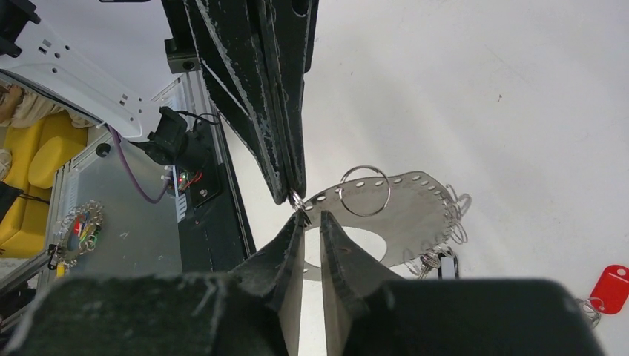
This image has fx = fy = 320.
How long is a straight line from the fingertips to the red-tagged key at x=610, y=293 (centimeters)?
Answer: The gap from the gripper tips to the red-tagged key at x=610, y=293 is around 32.5 centimeters.
